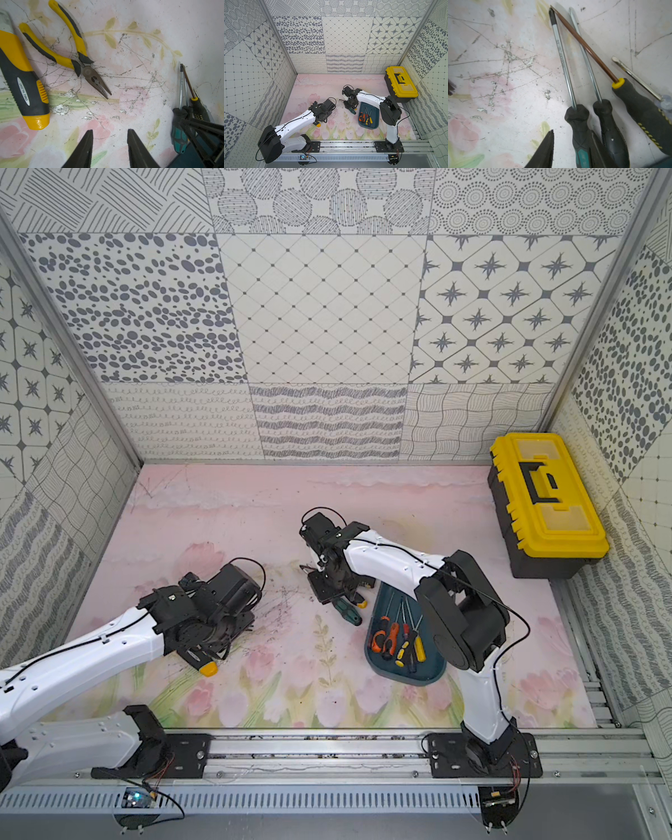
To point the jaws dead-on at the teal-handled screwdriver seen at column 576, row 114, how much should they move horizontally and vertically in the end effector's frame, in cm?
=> 0.7 centimetres right, 1.2 centimetres up.
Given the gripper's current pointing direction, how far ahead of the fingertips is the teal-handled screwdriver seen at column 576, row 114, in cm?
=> Roughly 1.5 centimetres.
